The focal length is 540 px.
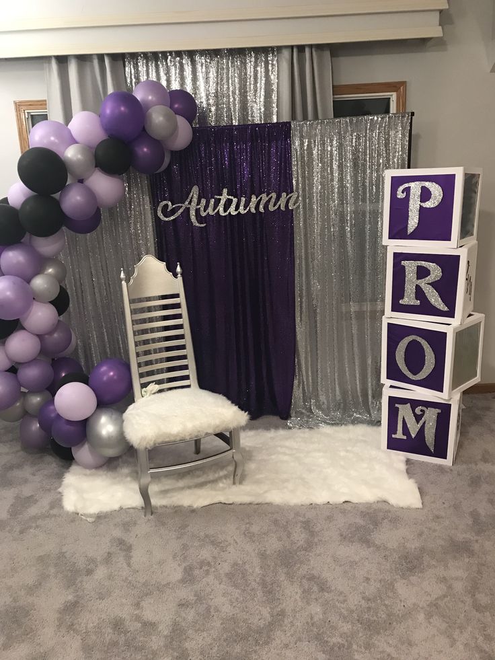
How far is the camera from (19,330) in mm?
2723

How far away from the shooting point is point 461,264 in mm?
2557

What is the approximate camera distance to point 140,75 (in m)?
3.13

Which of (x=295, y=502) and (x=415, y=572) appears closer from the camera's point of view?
(x=415, y=572)

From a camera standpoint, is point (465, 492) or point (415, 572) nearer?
point (415, 572)

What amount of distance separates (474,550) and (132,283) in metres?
1.99

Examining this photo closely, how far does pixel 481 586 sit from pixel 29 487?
2.10m

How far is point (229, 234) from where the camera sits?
3203 millimetres

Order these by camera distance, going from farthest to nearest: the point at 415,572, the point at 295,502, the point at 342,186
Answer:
the point at 342,186 > the point at 295,502 > the point at 415,572

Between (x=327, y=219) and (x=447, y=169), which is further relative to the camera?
(x=327, y=219)

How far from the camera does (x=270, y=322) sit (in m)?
3.34

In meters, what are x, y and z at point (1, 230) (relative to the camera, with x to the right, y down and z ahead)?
(-1.17, -0.47, 2.56)

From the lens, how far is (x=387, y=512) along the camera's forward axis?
7.88 ft

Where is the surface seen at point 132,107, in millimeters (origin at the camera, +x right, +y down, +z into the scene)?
(-543, -1050, 2549)

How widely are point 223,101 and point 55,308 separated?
1553mm

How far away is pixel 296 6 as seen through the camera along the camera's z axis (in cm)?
299

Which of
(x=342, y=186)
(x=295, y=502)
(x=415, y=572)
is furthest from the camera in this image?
(x=342, y=186)

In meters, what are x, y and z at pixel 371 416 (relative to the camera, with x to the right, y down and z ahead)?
(0.77, 0.54, 3.35)

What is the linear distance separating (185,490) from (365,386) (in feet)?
4.58

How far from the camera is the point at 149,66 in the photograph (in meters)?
3.13

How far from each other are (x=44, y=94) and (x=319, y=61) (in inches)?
65.2

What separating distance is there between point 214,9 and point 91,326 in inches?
77.6

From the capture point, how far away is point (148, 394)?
2721 millimetres
